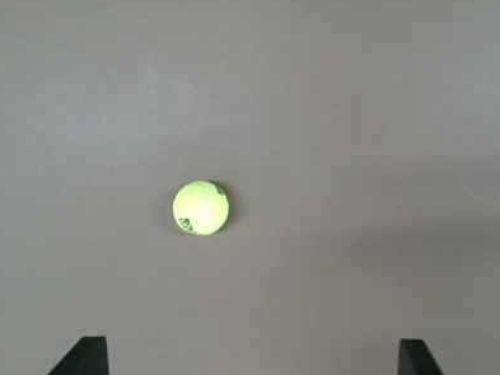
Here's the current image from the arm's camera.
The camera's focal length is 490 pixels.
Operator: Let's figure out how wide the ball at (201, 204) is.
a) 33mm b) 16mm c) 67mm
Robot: c)
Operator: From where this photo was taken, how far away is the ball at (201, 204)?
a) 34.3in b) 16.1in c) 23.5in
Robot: c)
